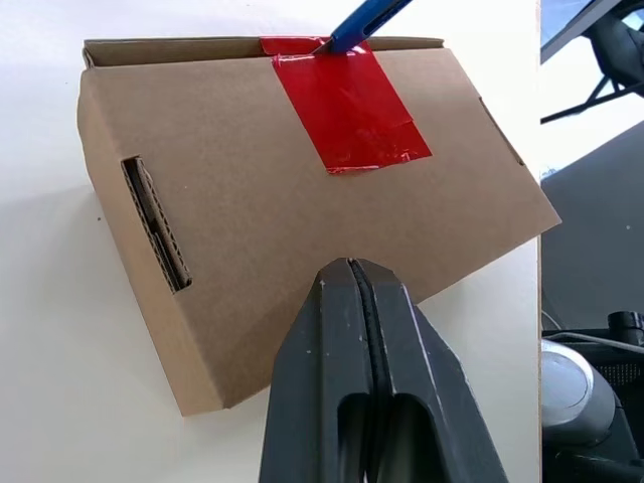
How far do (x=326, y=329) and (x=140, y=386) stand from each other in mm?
82

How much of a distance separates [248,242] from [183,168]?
0.024 meters

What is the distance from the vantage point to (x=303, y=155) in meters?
0.113

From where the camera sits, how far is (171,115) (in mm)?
100

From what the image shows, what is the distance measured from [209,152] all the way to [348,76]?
0.198ft

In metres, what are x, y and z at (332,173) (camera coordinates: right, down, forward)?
(0.003, -0.020, 0.116)

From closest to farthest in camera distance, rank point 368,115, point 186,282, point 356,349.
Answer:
point 356,349
point 186,282
point 368,115

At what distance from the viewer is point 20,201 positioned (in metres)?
0.130

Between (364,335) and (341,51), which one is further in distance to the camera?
(341,51)

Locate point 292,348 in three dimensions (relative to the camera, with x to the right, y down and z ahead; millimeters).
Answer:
(-5, 18, 69)

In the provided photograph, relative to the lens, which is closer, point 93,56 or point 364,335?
point 364,335

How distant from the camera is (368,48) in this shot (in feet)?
0.471

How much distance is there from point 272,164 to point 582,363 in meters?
0.285

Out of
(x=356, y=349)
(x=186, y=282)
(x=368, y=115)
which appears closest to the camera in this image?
(x=356, y=349)

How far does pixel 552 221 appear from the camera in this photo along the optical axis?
0.504 feet

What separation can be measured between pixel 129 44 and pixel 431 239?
0.099 m

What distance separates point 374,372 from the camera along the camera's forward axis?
6.0 centimetres

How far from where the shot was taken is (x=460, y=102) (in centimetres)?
15.7

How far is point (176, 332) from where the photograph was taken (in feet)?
0.302

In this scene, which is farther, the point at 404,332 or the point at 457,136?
the point at 457,136

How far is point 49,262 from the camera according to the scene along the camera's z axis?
0.126 metres

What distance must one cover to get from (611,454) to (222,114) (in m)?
0.375

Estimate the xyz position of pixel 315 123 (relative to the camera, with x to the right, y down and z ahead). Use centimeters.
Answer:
(-0.2, -3.7, 12.1)
